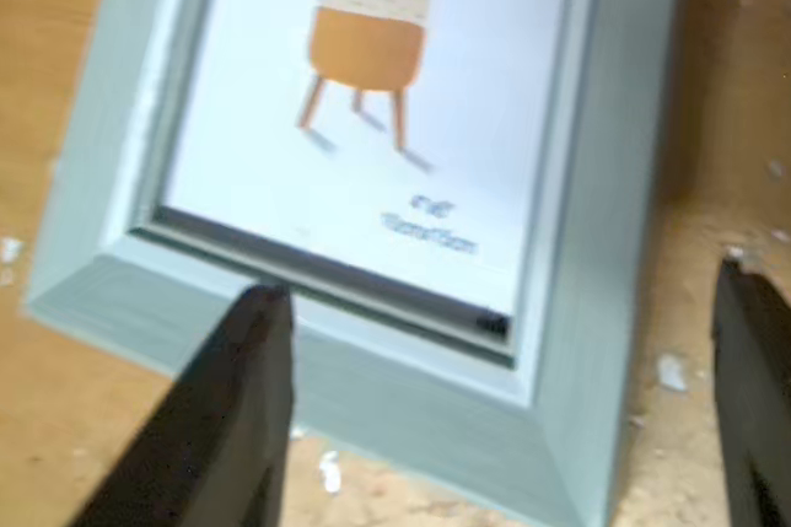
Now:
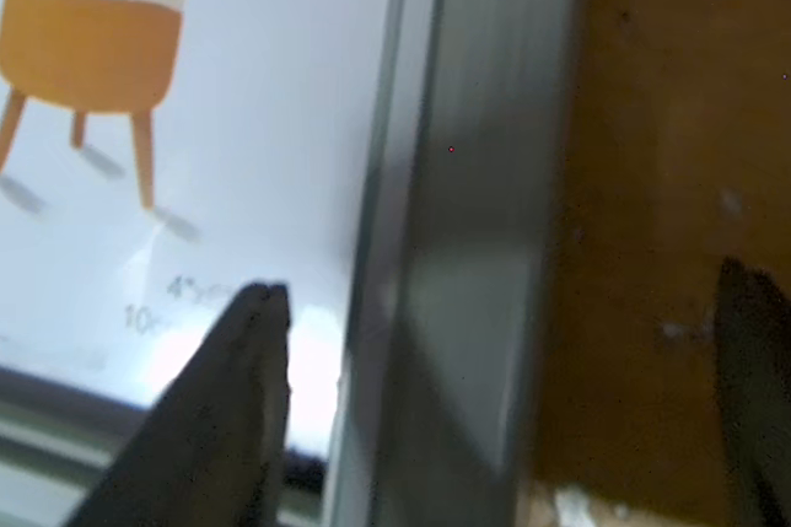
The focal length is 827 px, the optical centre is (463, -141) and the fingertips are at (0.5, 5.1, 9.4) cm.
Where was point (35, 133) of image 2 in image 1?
[330, 101]
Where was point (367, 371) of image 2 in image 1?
[539, 261]
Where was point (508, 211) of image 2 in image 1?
[628, 169]
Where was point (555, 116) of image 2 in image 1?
[659, 109]
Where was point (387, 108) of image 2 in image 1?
[555, 95]
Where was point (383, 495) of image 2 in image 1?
[547, 340]
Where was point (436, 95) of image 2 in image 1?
[585, 90]
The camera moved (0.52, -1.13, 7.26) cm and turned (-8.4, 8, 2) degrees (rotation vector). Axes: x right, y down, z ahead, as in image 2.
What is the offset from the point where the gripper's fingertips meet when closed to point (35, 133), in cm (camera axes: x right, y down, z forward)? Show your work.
Same point in image 1: (330, 101)
Lens distortion: small
Without the rotation = (330, 101) rotated by (8.4, -8, -2) degrees = (221, -14)
Parallax in x = 221 - 35 = 186 px
Pixels from centre = 221 - 463 = -242 px
Depth = (focal length * move right - pixels from centre * move ahead) / parallax = (827 * 0.52 - (-242) * 7.26) / 186 = (430.04 - (-1756.92)) / 186 = 2186.96 / 186 = 11.8 cm
Right of the camera: about -6.1 cm
Down from the camera: about 3.7 cm
From the fingertips = (right, down, depth) - fingertips = (-6.1, 3.7, 11.8) - (0.5, 5.1, 9.4) = (-6.6, -1.4, 2.4) cm
Between the fingers? no
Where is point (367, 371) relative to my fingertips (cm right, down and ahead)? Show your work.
Same point in image 1: (539, 261)
Lens distortion: small
Without the rotation = (539, 261) rotated by (8.4, -8, -2) degrees = (433, 118)
Parallax in y = 118 - 371 = -253 px
Pixels from centre = 118 - (-141) = 259 px
Depth = (focal length * move down - pixels from centre * move ahead) / parallax = (827 * (-1.13) - 259 * 7.26) / (-253) = (-934.51 - 1880.34) / (-253) = -2814.85 / (-253) = 11.1 cm
Right of the camera: about -1.3 cm
Down from the camera: about 6.4 cm
From the fingertips = (right, down, depth) - fingertips = (-1.3, 6.4, 11.1) - (0.5, 5.1, 9.4) = (-1.8, 1.3, 1.7) cm
Between the fingers? no
